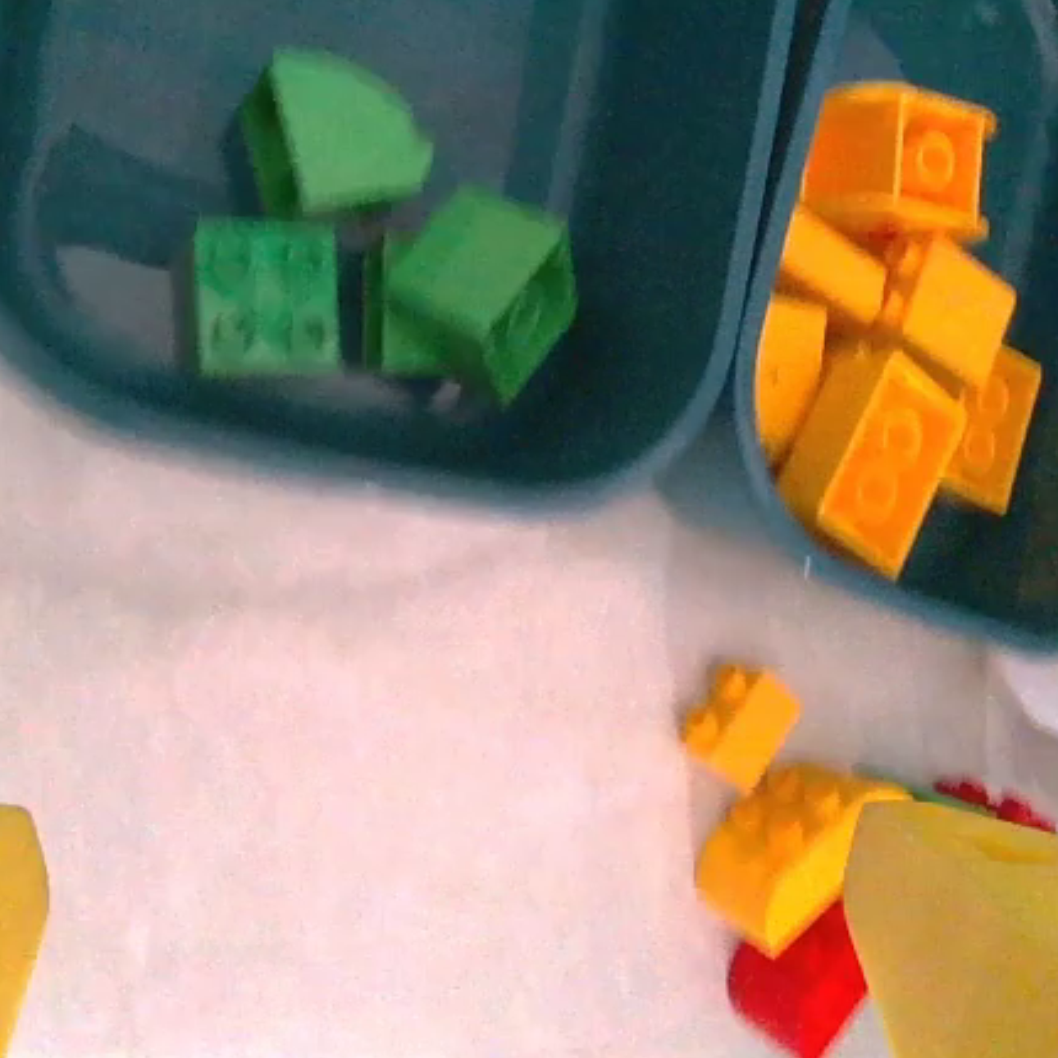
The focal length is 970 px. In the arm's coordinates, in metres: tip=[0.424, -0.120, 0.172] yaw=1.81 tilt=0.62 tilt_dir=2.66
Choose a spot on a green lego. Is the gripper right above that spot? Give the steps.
Green lego: at (333, 141)
Spot straight below the gripper: (170, 637)
Offset right in the image ≈ 0.029 m
Offset up in the image ≈ 0.110 m
Image right, in the arm's axes = (cos(yaw), sin(yaw)) = (cos(1.81), sin(1.81)) = (-0.237, 0.972)
Image up, in the arm's axes = (-sin(yaw), cos(yaw)) = (-0.972, -0.237)
Move = offset right · image right + offset up · image up = 0.029 · (-0.237, 0.972) + 0.110 · (-0.972, -0.237) = (-0.114, 0.002) m
New position = tip + move = (0.424, -0.120) + (-0.114, 0.002) = (0.310, -0.118) m
Length of the move = √((-0.114)² + 0.002²) = 0.114 m
Lined up (within 0.02 m)? 0.114 ≥ 0.02, so no
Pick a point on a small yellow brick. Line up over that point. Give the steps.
Small yellow brick: at (736, 731)
Spot straight below the gripper: (170, 637)
Offset right in the image ≈ 0.158 m
Offset up in the image ≈ -0.036 m
Image right, in the arm's axes = (cos(yaw), sin(yaw)) = (cos(1.81), sin(1.81)) = (-0.237, 0.972)
Image up, in the arm's axes = (-sin(yaw), cos(yaw)) = (-0.972, -0.237)
Move = offset right · image right + offset up · image up = 0.158 · (-0.237, 0.972) + (-0.036) · (-0.972, -0.237) = (-0.002, 0.162) m
New position = tip + move = (0.424, -0.120) + (-0.002, 0.162) = (0.422, 0.042) m
Length of the move = √((-0.002)² + 0.162²) = 0.162 m
Lined up before moving (within 0.02 m)? 0.162 ≥ 0.02, so no
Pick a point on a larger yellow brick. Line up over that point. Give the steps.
Larger yellow brick: at (771, 874)
Spot straight below the gripper: (170, 637)
Offset right in the image ≈ 0.161 m
Offset up in the image ≈ -0.074 m
Image right, in the arm's axes = (cos(yaw), sin(yaw)) = (cos(1.81), sin(1.81)) = (-0.237, 0.972)
Image up, in the arm's axes = (-sin(yaw), cos(yaw)) = (-0.972, -0.237)
Move = offset right · image right + offset up · image up = 0.161 · (-0.237, 0.972) + (-0.074) · (-0.972, -0.237) = (0.034, 0.174) m
New position = tip + move = (0.424, -0.120) + (0.034, 0.174) = (0.458, 0.054) m
Length of the move = √(0.034² + 0.174²) = 0.177 m
Lined up before moving (within 0.02 m)? 0.177 ≥ 0.02, so no
